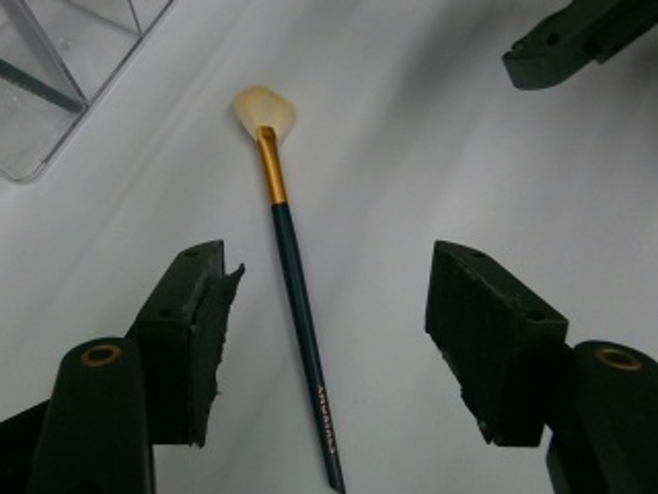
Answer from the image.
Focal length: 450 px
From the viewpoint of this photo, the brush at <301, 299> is seven inches away.
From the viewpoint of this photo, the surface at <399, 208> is eight inches away.
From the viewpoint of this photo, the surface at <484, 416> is three inches away.
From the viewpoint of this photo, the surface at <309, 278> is seven inches away.
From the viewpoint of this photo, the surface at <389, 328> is seven inches away.
